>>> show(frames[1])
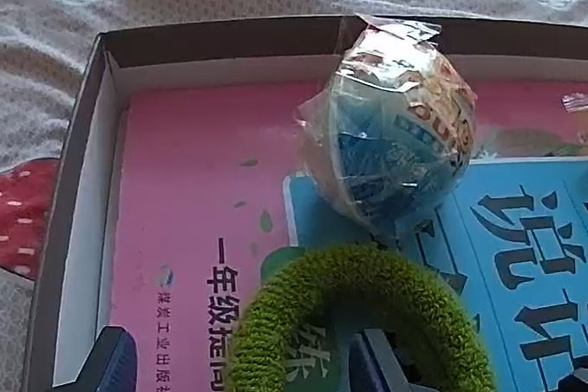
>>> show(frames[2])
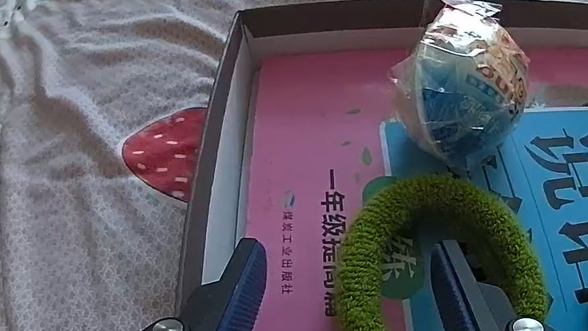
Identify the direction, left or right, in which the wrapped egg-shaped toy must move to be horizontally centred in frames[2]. Left.
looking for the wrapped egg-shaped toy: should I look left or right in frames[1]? Right.
